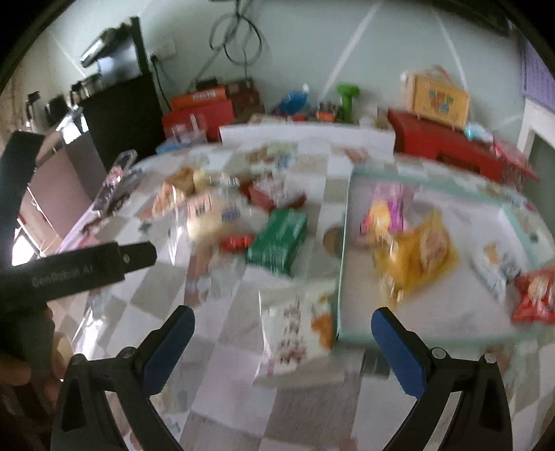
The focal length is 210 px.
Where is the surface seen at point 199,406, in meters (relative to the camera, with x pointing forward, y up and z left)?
(0.126, -0.129, 0.066)

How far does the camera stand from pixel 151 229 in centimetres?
27.5

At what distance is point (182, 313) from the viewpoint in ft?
0.296

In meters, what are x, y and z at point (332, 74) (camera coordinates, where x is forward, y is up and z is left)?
(0.517, 0.556, -0.167)

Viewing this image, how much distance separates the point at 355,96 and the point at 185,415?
781 millimetres

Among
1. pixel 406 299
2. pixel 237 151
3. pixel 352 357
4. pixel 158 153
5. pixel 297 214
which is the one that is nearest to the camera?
pixel 352 357

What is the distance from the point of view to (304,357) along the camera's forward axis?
0.440ft

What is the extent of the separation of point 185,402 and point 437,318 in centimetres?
23.1

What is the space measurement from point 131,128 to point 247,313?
2.360 feet

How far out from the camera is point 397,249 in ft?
0.507

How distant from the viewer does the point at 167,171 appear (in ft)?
1.289

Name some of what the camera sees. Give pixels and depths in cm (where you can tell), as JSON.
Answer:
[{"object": "yellow bag", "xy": [413, 253], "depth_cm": 14.4}, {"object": "red packet", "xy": [534, 295]}, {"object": "white bag", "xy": [298, 333], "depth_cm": 14.7}, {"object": "teal-rimmed white tray", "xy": [342, 250]}, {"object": "green packet", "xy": [278, 239], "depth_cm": 20.4}]

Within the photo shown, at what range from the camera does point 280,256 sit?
19.0cm

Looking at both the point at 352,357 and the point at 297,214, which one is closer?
the point at 352,357

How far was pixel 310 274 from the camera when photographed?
0.666 ft

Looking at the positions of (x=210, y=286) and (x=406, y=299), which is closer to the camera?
(x=406, y=299)

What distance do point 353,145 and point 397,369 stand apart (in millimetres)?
432

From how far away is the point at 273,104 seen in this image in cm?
65.4
